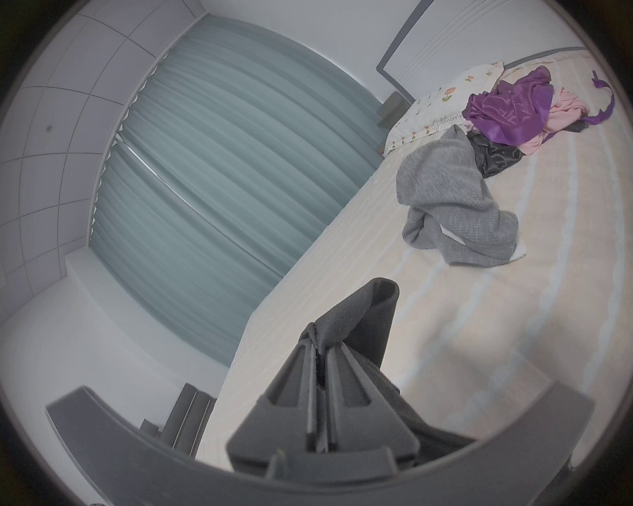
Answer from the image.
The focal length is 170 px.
[INFO] real distance the spot at pixel (208, 141) to the spot at pixel (339, 107): 109.2 cm
[INFO] the spot at pixel (219, 298) depth from viewpoint: 153.4 cm
[INFO] Euclidean the spot at pixel (331, 115)–the spot at pixel (219, 298): 192.5 cm
[INFO] sensor-to-spot at pixel (314, 125) distance: 112.3 cm
[INFO] farther object (the spot at pixel (416, 270) | the spot at pixel (208, 141)): The spot at pixel (208, 141)
[INFO] depth at the spot at pixel (331, 115): 110.6 cm
[INFO] camera depth of the spot at pixel (339, 107): 109.1 cm
[INFO] the spot at pixel (314, 125) distance from the spot at pixel (416, 270): 134.9 cm
